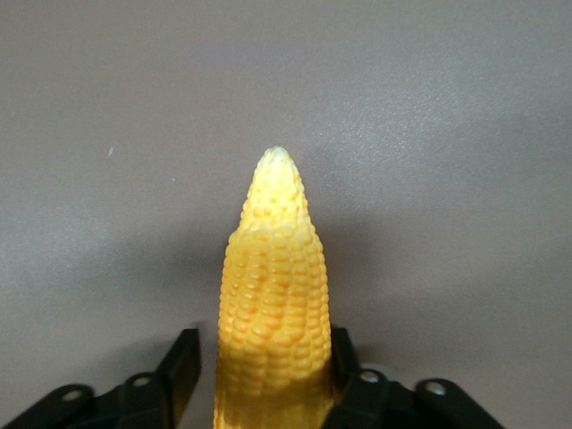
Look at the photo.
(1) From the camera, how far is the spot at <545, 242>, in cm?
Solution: 14.5 cm
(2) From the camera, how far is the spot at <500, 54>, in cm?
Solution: 14.2 cm
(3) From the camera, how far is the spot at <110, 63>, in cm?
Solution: 15.7 cm
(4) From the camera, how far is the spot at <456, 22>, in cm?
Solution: 14.3 cm
